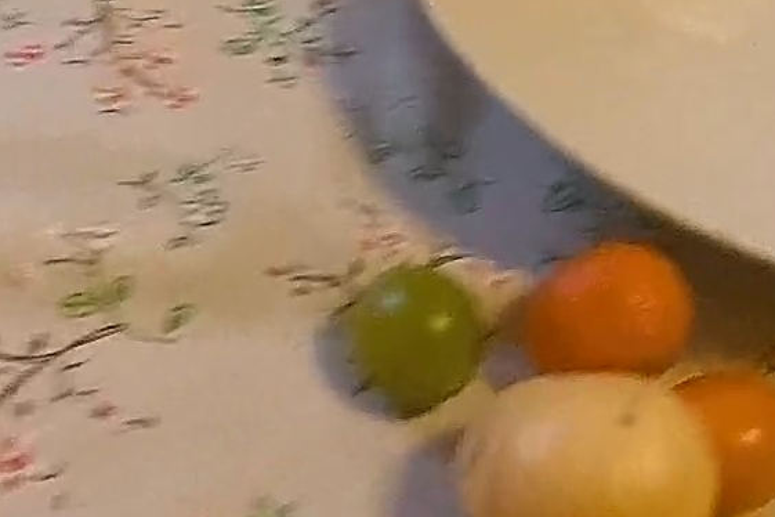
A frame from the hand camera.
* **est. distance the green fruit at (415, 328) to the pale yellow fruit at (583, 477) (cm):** 5.2
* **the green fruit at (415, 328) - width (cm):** 2.9
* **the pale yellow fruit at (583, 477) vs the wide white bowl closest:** pale yellow fruit
